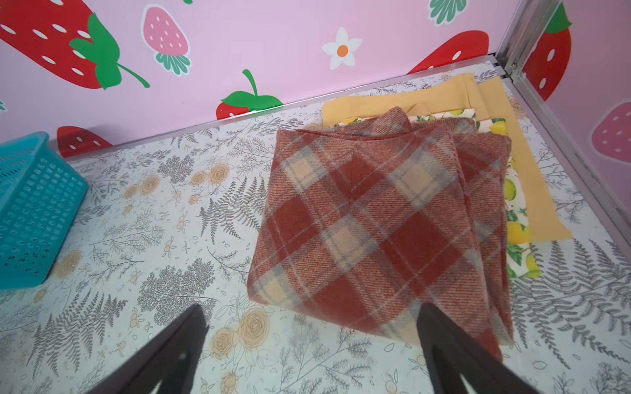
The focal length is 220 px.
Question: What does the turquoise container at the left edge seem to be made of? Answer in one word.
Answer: Plastic

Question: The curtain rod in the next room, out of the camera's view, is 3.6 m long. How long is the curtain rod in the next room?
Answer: The curtain rod in the next room is 3.6 m long.

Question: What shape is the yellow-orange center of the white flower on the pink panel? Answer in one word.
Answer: Round

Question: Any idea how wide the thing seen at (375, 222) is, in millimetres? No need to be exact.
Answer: approximately 237 millimetres

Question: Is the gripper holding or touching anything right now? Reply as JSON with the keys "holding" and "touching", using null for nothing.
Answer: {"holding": null, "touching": null}

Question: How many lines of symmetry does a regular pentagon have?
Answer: A regular pentagon has five lines of symmetry.

